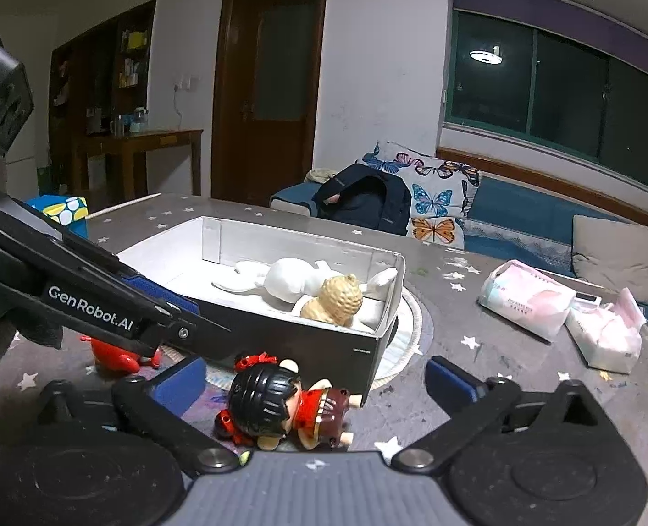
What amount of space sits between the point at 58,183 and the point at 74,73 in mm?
1451

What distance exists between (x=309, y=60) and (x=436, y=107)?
3.363ft

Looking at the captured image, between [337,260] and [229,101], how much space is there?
238.8 cm

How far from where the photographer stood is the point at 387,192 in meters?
1.38

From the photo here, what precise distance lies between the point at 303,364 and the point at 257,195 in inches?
100.11

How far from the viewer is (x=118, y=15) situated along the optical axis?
235.8 centimetres

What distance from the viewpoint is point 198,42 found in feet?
7.12

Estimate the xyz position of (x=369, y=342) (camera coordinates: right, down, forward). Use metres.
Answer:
(0.033, 0.057, 0.238)

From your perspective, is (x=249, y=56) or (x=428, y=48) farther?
(x=249, y=56)

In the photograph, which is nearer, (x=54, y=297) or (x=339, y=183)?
(x=54, y=297)

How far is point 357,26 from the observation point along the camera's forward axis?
1.78 meters

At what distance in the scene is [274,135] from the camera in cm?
245.0

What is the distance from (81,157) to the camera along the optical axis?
2052 millimetres

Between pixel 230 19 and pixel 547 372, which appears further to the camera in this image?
pixel 230 19

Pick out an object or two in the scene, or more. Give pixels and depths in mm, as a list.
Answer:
- red toy (118, 358): 242 mm
- round white mat (412, 326): 383 mm
- doll (269, 406): 203 mm

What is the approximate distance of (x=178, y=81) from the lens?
2.35 m

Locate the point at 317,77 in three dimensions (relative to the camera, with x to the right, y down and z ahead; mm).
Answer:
(-39, -1213, 1994)

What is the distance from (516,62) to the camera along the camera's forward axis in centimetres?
198.9
